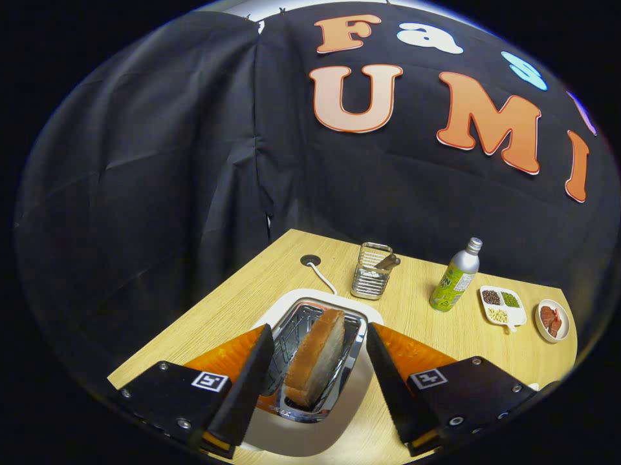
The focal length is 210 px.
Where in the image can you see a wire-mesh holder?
(370,279)

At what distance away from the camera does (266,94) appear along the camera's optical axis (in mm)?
666

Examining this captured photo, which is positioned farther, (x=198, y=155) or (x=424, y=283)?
(x=198, y=155)

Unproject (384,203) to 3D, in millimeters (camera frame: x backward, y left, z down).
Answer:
(-687, -251, -115)

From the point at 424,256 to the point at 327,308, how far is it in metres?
0.609

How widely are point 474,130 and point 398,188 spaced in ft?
1.149

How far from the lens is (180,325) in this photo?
32.8cm

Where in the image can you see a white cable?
[321,278]

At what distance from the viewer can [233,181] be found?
745 millimetres

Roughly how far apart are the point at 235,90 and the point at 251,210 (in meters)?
0.588

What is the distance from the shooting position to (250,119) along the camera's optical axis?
0.699 m

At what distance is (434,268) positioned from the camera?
53.5cm

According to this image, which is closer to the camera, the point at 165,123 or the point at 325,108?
the point at 165,123

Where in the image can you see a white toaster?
(321, 426)

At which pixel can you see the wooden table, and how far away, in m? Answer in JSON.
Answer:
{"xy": [262, 278], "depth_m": 0.484}

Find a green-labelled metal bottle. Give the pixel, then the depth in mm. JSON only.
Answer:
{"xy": [455, 283], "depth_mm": 340}

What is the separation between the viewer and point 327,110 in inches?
24.86

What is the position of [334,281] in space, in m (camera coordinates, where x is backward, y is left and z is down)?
(-0.477, -0.054, 0.131)

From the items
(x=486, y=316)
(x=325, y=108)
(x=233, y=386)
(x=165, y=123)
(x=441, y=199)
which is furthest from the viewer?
(x=325, y=108)

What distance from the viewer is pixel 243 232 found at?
87.5 cm

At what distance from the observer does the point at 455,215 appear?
557mm

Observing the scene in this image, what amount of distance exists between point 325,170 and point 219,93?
0.539 m
